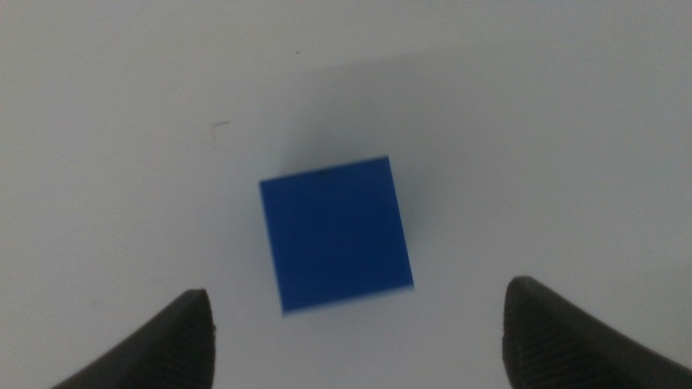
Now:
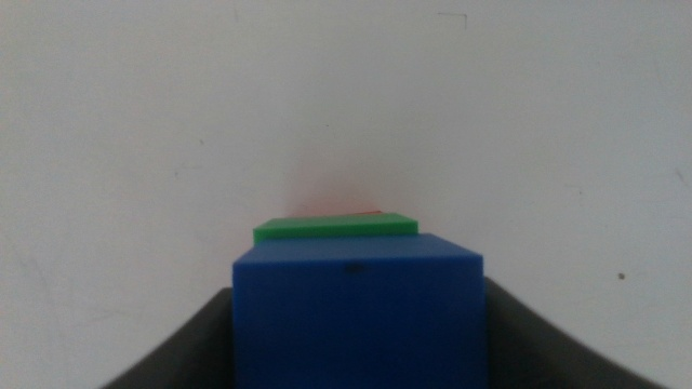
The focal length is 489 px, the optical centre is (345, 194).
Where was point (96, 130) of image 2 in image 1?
out of view
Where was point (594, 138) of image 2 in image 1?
out of view
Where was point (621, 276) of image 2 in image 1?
out of view
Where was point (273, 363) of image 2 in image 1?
moved
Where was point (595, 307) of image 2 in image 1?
out of view
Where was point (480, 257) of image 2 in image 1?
moved
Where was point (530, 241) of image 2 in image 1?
out of view
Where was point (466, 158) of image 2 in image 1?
out of view
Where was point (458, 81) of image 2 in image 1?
out of view
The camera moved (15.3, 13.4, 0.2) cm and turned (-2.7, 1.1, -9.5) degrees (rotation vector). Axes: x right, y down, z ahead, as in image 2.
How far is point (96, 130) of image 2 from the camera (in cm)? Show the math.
In image 1: out of view, so can't triangulate
Depth by eye ~ 24.3 cm
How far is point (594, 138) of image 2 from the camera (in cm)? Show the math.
In image 1: out of view, so can't triangulate
Depth by eye ~ 26.6 cm
